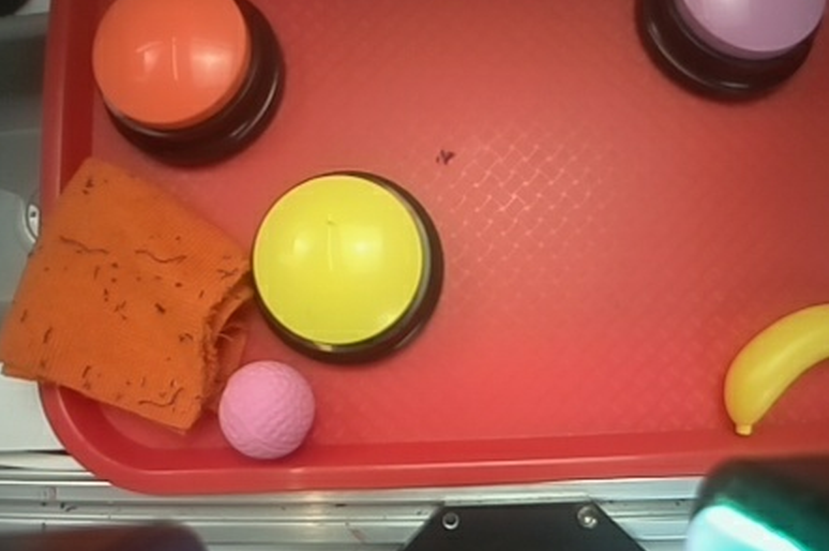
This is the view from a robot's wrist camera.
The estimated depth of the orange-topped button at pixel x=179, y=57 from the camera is 25.5 cm.
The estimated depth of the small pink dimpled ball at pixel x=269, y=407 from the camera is 25.2 cm.
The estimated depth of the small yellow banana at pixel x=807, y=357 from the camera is 26.4 cm.
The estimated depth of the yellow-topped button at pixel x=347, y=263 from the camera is 25.1 cm.
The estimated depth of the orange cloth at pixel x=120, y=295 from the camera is 25.3 cm.
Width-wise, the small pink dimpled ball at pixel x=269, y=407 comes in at 3.9 cm.
